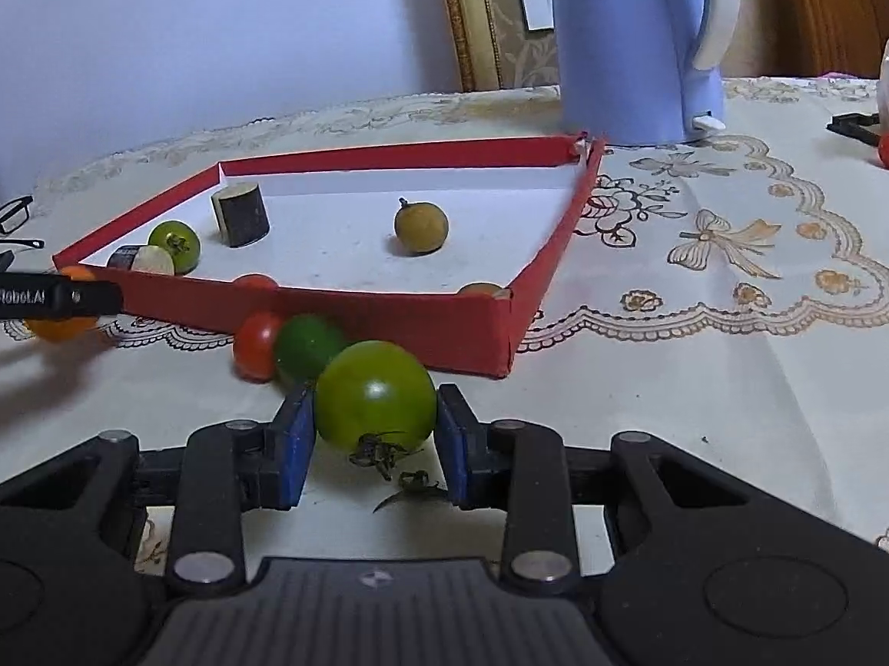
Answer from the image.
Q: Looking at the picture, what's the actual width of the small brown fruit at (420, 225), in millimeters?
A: approximately 29 mm
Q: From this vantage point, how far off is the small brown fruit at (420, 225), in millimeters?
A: approximately 302 mm
